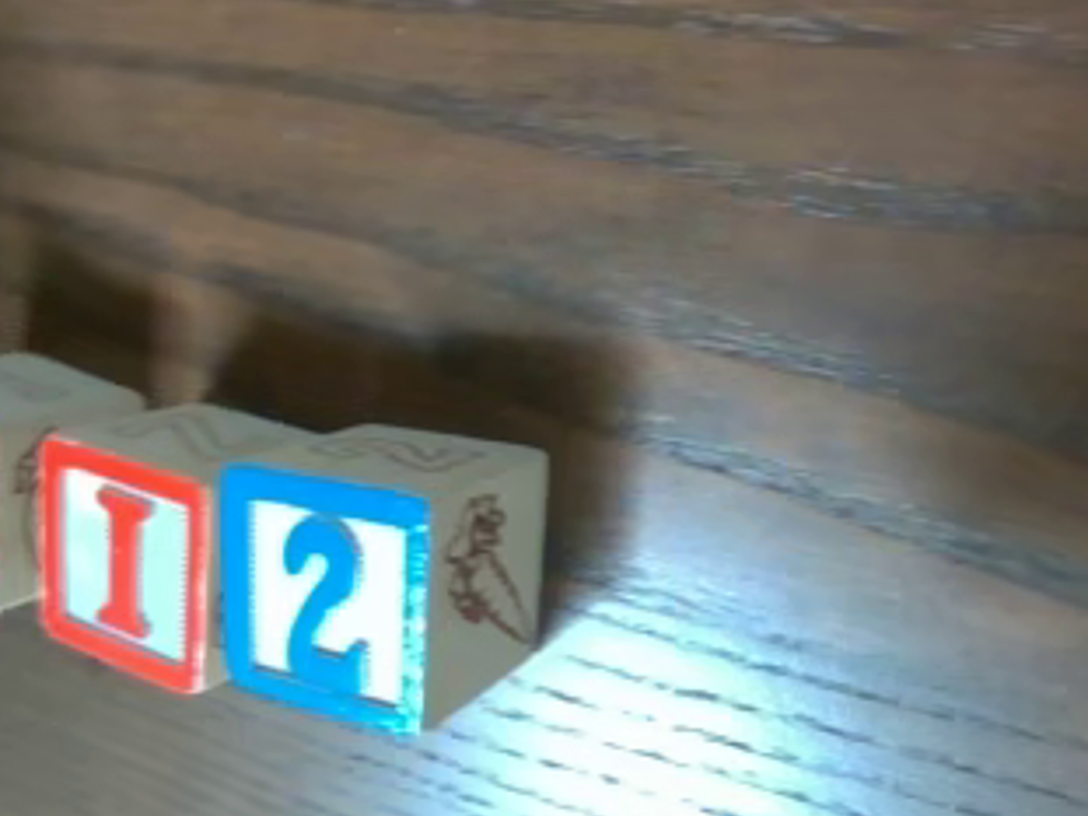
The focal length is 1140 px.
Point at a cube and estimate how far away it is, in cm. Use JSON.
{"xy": [379, 516], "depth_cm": 12.6}
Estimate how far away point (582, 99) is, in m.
0.13
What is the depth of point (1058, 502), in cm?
12.0
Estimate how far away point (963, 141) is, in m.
0.12
